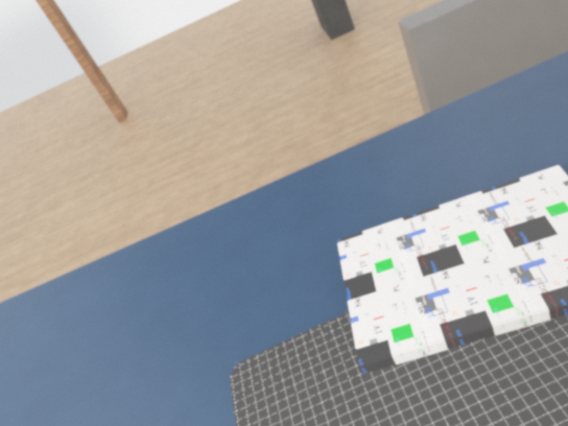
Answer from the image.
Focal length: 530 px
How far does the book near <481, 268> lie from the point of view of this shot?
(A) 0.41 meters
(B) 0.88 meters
A
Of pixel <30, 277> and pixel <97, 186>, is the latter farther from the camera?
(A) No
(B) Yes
B
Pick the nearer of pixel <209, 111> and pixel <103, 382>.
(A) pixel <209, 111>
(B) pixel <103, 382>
B
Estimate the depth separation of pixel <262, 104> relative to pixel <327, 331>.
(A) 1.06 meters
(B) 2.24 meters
B
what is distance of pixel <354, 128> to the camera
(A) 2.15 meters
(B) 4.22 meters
A
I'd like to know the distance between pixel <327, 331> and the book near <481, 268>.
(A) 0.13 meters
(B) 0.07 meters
A
